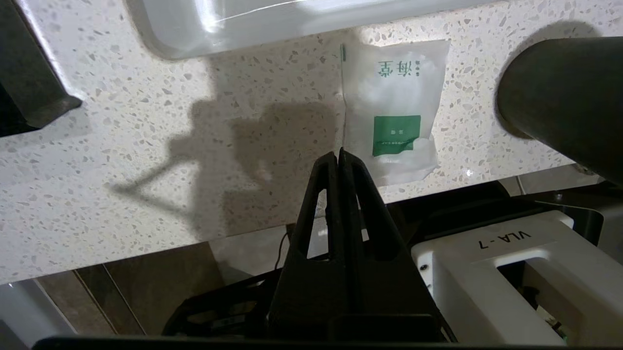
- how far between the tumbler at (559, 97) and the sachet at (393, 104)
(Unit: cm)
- 8.5 cm
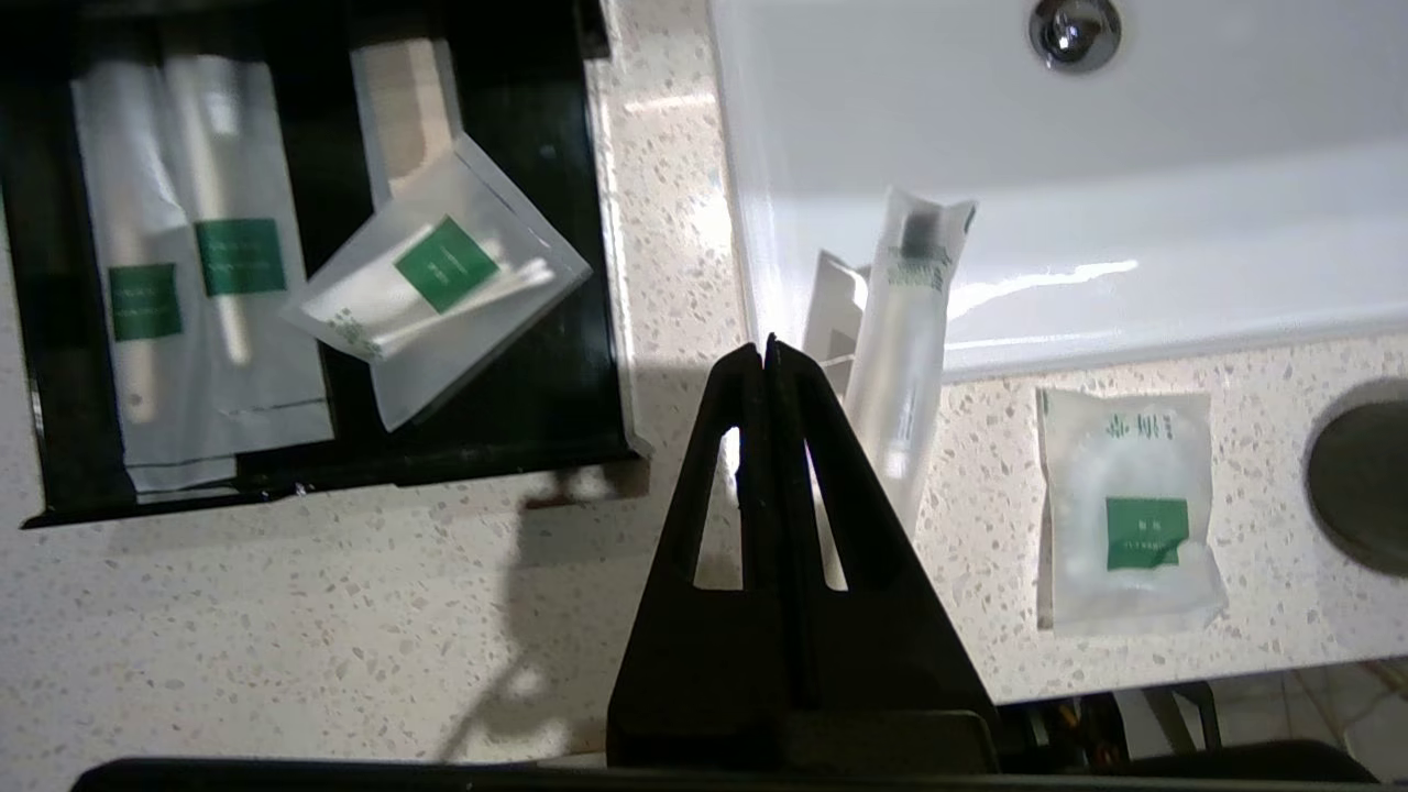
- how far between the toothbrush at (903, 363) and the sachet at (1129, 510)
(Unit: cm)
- 9.9 cm
